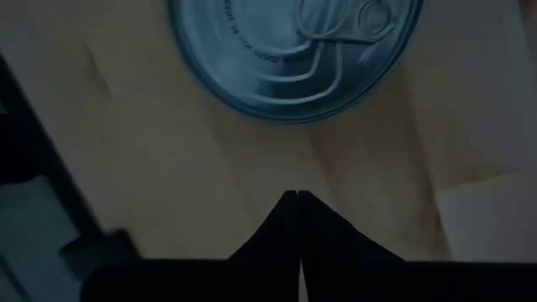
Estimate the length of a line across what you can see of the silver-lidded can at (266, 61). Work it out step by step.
Real size ≈ 9.2 cm
Opposite edges: (187, 61), (396, 61)
Size in the image = 396 - 187 = 209 px
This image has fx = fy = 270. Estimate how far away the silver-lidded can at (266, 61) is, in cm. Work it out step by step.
Depth = focal length × real size / size in the image = 270 × 9.2 / 209 = 11.9 cm
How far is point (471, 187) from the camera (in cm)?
12.0
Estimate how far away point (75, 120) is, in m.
0.155
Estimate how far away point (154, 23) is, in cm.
13.0
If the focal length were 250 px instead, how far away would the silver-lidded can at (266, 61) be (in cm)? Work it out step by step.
Depth = focal length × real size / size in the image = 250 × 9.2 / 209 = 11.0 cm
